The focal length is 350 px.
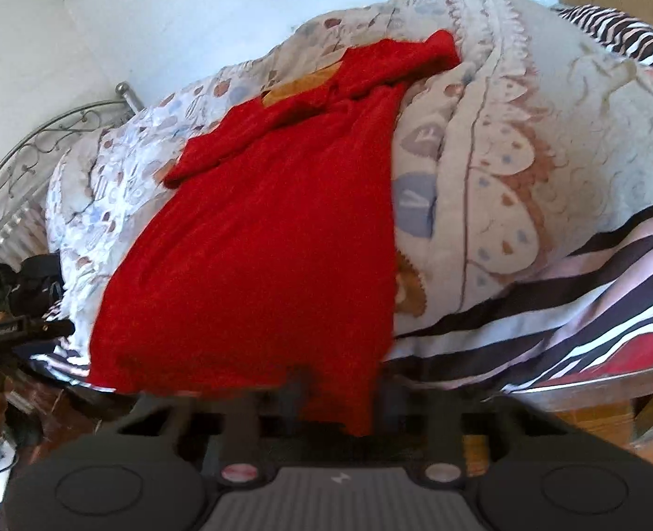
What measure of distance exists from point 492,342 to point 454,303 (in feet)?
0.149

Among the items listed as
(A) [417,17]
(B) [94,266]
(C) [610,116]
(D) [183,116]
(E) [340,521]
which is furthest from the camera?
(D) [183,116]

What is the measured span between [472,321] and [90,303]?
0.564 metres

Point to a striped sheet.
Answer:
(619, 301)

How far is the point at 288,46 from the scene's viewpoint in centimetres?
70.9

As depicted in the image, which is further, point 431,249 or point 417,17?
point 417,17

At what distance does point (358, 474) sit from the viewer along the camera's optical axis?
53 mm

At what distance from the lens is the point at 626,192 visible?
130 millimetres

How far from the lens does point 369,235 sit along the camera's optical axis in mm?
176

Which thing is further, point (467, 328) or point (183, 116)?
point (183, 116)

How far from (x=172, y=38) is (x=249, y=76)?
1.332 meters

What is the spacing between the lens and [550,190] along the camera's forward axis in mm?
138

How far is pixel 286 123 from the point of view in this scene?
39.5 cm

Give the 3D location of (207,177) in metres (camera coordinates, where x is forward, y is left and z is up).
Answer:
(0.431, 0.157, 0.117)

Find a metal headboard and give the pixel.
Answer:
(26, 161)

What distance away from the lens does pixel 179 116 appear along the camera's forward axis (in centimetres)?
86.5

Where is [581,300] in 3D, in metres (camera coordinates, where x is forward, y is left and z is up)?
(0.154, -0.142, -0.017)

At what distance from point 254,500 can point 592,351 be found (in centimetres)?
22.9

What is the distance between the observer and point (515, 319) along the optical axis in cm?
17.4
